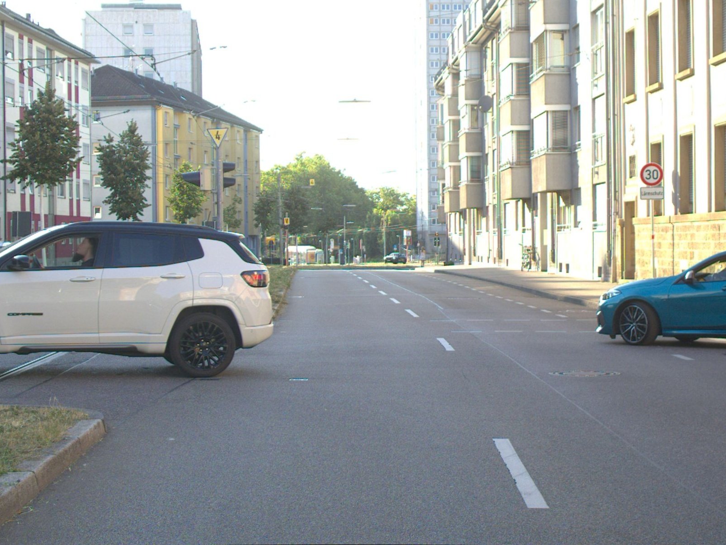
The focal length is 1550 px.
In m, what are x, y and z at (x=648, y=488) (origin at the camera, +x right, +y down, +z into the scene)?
(1.76, 1.33, 9.64)

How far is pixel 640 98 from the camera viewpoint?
44556 mm

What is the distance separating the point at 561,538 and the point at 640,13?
38161 mm

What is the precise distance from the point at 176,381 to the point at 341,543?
8635mm

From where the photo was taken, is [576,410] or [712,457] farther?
[576,410]

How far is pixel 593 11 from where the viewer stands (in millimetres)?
51453

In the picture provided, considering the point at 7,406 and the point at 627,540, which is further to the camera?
the point at 7,406

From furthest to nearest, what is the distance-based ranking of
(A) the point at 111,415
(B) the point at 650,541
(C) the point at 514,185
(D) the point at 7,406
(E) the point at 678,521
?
(C) the point at 514,185 → (D) the point at 7,406 → (A) the point at 111,415 → (E) the point at 678,521 → (B) the point at 650,541

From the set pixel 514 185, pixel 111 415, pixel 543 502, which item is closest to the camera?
pixel 543 502

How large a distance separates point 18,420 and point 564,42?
43.7m

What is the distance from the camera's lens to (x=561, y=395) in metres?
15.0

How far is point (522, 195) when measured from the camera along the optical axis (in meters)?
63.8

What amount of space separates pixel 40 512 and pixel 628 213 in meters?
38.5

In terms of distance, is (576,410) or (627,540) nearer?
(627,540)

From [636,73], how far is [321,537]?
127 feet

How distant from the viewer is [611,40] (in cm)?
4940

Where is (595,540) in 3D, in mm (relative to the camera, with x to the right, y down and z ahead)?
(1186, 1354, 7954)

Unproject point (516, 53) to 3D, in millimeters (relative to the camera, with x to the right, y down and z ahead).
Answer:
(6464, -9170, 65747)

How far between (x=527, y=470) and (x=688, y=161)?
29.6m

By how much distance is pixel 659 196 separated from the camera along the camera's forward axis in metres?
39.3

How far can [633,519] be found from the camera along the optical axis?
28.3ft

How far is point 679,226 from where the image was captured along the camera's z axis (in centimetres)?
3961

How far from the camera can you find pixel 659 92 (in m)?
41.8
